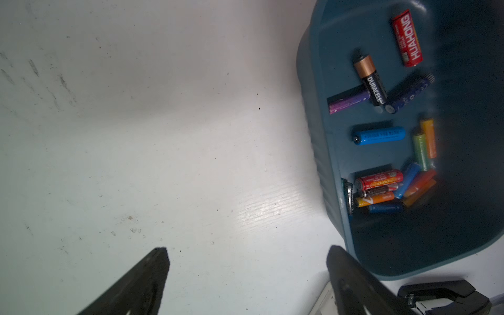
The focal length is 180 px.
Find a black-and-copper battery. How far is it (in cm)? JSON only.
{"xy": [365, 66], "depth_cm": 16.9}
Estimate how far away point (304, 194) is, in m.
0.209
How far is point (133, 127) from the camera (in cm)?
17.7
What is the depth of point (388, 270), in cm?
16.6
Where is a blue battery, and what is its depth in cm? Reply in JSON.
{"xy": [392, 134], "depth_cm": 18.6}
